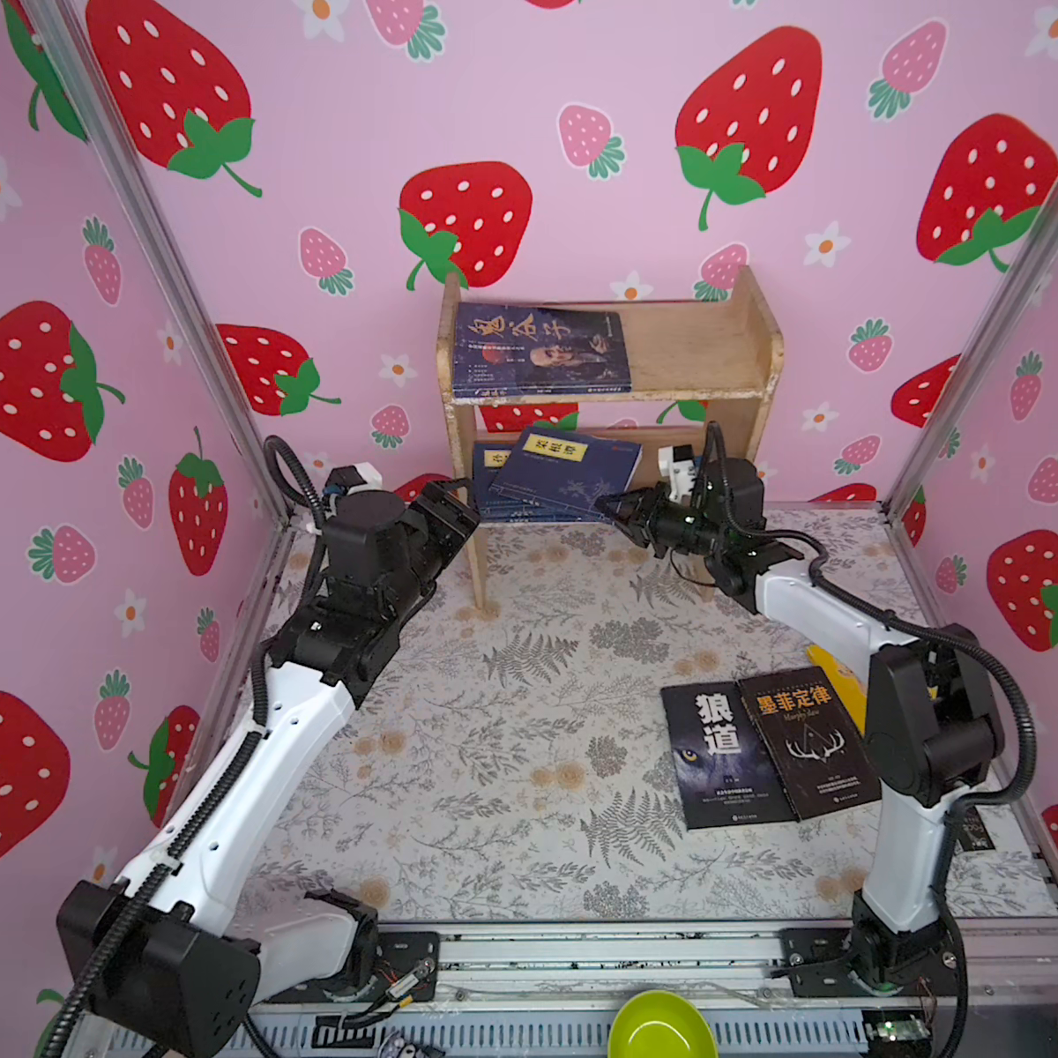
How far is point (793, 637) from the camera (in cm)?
105.7
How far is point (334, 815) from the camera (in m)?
0.872
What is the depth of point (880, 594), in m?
1.122
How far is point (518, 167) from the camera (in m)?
0.835
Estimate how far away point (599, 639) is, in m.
1.057
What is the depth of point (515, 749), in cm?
93.2
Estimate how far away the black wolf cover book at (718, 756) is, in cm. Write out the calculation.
Physical span ≈ 13.4 cm
Opposite edges: (673, 765), (764, 747)
Span in pixels = √((764 - 673)² + (765 - 747)²) = 93 px
Focal length ≈ 640 px
Depth = focal length × physical span / span in pixels = 640 × 13.4 / 93 = 92.2 cm
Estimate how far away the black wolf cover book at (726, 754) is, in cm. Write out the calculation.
Physical span ≈ 20.6 cm
Opposite edges: (711, 682), (740, 826)
Span in pixels = √((740 - 711)² + (826 - 682)²) = 147 px
Depth = focal length × physical span / span in pixels = 640 × 20.6 / 147 = 89.7 cm
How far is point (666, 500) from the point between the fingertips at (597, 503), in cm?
10.2
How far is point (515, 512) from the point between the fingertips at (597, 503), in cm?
11.7
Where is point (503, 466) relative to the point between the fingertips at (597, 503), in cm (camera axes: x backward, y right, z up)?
-5.9, -13.3, 6.0
